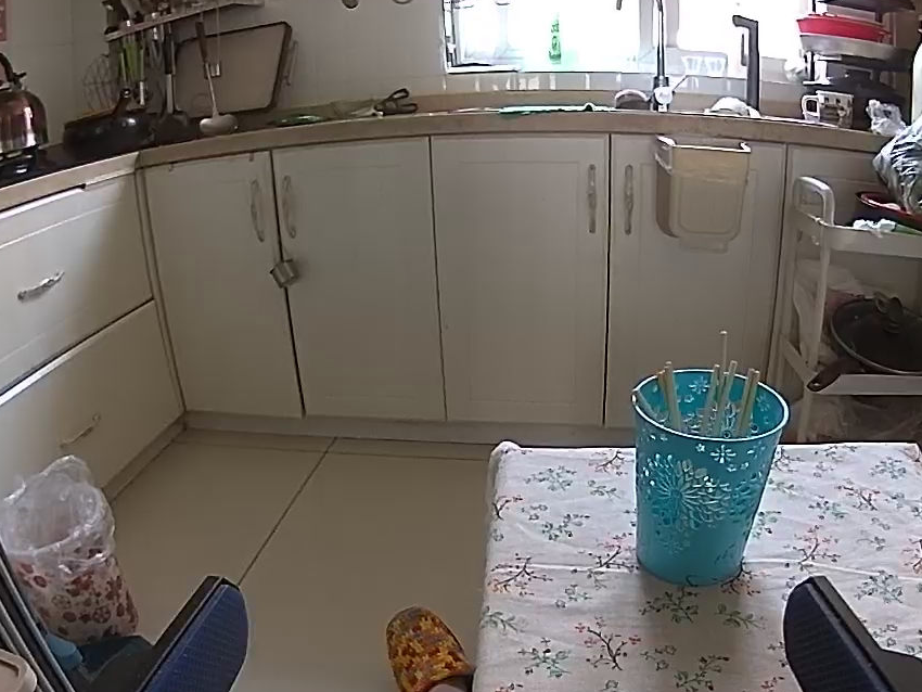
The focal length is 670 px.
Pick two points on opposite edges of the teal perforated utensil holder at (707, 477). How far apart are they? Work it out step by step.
Actual span ≈ 10.8 cm
Opposite edges: (636, 479), (767, 475)
Apparent span = √((767 − 636)² + (479 − 475)²) = 131 px
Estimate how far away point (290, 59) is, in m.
1.710
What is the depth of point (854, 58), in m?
1.304
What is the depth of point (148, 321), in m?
1.476
